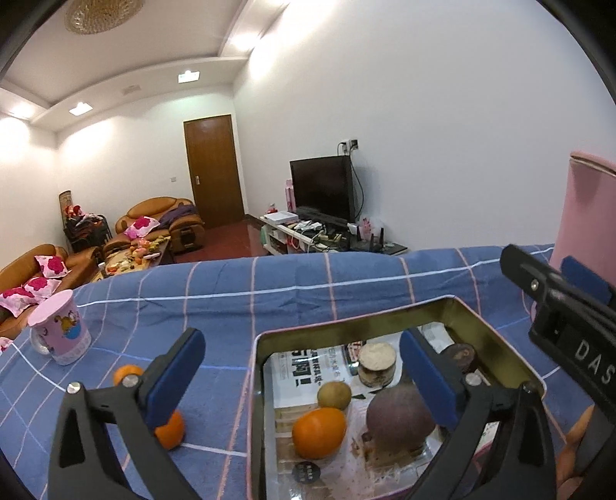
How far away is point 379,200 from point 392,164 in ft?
0.86

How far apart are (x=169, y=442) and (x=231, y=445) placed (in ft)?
0.16

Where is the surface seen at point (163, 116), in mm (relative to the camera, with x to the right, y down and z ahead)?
(-2430, -2602, 3053)

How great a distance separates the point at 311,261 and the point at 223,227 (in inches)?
166.34

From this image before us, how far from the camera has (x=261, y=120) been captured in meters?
2.74

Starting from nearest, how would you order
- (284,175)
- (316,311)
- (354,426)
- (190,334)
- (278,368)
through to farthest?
(190,334), (354,426), (278,368), (316,311), (284,175)

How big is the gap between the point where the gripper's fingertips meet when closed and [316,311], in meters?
0.12

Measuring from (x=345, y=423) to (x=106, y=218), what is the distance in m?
4.60

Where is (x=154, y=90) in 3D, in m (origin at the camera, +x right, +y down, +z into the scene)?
(-2.533, -2.973, 2.644)

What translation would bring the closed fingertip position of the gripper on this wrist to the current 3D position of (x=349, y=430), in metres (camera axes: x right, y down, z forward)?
(0.036, 0.091, 0.011)

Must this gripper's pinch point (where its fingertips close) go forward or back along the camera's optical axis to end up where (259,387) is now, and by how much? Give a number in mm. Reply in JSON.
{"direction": "forward", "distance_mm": 34}

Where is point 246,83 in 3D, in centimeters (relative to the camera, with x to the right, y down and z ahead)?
(-86.3, -283.0, 285.4)

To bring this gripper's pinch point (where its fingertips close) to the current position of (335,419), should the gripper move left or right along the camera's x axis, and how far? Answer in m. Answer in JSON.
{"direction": "right", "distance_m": 0.023}

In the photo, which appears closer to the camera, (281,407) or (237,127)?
(281,407)

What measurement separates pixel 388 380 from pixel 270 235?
229.0 centimetres

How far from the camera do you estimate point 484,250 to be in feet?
0.83

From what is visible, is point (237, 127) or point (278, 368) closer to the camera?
point (278, 368)

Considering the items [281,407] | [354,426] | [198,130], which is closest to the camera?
[354,426]

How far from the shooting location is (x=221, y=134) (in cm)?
369.6

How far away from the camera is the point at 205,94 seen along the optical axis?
3.26 meters

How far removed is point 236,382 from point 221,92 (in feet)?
15.79

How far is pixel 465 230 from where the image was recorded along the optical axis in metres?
0.93

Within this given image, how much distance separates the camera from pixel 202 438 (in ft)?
0.45

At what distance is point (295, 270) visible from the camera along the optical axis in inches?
10.81

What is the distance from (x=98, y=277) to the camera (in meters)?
1.31

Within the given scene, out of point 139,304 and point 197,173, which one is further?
point 197,173

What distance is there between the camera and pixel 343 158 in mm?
1376
